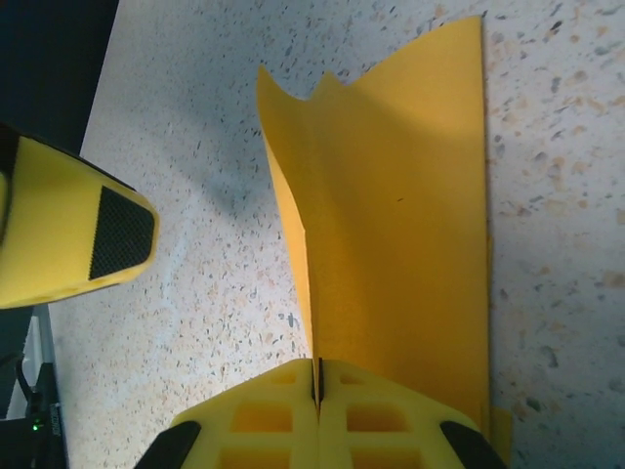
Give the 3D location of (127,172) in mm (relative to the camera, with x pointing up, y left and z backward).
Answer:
(58, 165, -335)

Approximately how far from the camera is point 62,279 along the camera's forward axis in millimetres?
109

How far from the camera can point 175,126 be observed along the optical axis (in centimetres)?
26.3

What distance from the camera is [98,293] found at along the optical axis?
1.138 ft

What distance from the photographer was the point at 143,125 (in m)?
0.322

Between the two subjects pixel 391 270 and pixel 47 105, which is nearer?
pixel 391 270

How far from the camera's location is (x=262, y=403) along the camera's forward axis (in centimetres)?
6.9

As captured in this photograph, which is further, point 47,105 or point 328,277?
point 47,105

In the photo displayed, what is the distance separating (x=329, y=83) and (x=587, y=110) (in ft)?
0.286

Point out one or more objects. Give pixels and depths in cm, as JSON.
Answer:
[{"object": "paper plane", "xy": [400, 216], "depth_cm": 10.9}]

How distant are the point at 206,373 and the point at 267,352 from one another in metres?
0.050

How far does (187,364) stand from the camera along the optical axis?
19.5 cm

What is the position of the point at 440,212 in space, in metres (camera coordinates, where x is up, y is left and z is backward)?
(0.007, -0.033, -0.100)

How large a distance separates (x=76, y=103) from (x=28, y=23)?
0.102 m

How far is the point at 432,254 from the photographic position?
0.101 m

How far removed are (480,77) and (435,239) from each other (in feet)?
0.144

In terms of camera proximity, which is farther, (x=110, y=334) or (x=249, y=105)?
(x=110, y=334)

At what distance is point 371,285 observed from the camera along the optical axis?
0.372 feet
